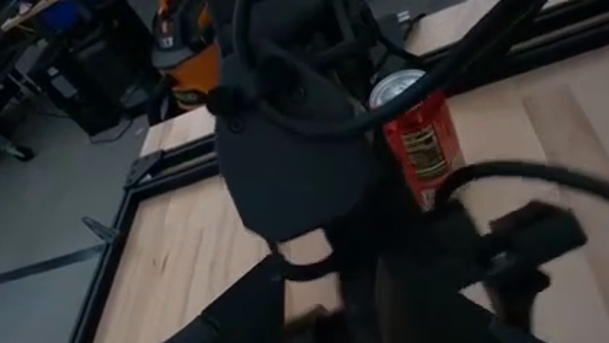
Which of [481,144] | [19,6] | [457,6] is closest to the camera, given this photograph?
[481,144]

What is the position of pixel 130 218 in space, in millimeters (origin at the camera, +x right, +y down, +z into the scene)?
(-250, 68, 664)

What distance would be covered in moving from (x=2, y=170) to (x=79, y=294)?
6.290 ft

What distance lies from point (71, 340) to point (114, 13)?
277.2 centimetres

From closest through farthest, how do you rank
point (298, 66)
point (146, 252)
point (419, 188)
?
point (298, 66), point (419, 188), point (146, 252)

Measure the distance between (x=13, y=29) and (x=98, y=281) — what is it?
3.49 m

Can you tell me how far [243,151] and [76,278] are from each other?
224.9 cm

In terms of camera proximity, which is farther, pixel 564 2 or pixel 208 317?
pixel 564 2

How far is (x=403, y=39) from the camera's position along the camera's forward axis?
651 millimetres

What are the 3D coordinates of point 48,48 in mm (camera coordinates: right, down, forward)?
(-1572, -753, 2874)

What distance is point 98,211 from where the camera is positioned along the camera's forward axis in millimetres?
2447

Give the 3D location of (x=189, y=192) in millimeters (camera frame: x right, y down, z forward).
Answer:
(-161, 30, 655)

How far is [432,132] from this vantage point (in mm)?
395

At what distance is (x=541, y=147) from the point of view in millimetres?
449

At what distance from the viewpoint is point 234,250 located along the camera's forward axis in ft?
1.77

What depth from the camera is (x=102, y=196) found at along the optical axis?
2.53 metres

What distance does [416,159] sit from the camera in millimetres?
408

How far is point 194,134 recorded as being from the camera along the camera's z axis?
2.474ft

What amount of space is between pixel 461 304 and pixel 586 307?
323 mm

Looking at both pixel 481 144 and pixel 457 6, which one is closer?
pixel 481 144

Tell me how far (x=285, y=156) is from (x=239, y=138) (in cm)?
2.1

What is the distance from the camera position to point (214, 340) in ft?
0.21

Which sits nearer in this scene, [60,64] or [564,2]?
[564,2]
